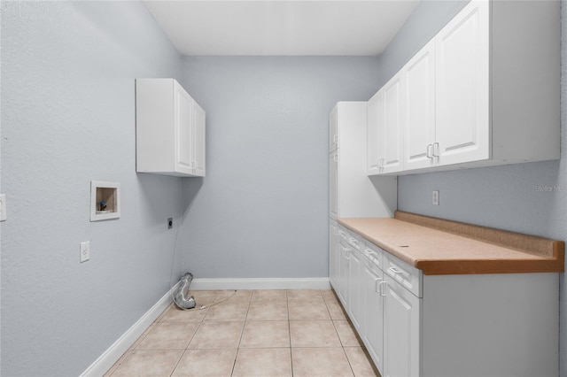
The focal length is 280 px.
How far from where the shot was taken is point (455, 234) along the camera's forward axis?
190 centimetres

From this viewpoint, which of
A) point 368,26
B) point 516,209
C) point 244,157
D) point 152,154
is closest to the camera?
point 516,209

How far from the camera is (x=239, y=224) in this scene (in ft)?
11.2

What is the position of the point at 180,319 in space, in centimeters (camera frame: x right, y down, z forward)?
(-99, 126, 265)

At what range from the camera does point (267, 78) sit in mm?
3400

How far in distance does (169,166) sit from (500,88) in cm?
226

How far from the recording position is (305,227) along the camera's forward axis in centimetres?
342

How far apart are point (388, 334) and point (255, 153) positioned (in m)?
2.42

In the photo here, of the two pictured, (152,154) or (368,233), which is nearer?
(368,233)

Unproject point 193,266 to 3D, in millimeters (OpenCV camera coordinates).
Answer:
(-1101, 960, 3383)

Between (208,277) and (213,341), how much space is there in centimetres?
118

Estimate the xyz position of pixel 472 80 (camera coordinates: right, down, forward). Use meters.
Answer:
(0.92, -0.53, 1.34)

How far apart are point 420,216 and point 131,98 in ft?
8.58

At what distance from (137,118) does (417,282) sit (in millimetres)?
2346

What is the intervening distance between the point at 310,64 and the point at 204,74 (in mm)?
1318

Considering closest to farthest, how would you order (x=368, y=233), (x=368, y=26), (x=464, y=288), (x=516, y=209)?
(x=464, y=288) < (x=516, y=209) < (x=368, y=233) < (x=368, y=26)

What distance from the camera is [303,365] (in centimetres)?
197

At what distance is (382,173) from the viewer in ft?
8.34

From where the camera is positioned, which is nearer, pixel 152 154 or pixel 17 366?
pixel 17 366

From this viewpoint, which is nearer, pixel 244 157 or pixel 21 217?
pixel 21 217

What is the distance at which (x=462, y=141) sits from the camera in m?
1.41

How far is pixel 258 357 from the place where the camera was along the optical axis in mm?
2064

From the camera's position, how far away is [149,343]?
7.38 feet
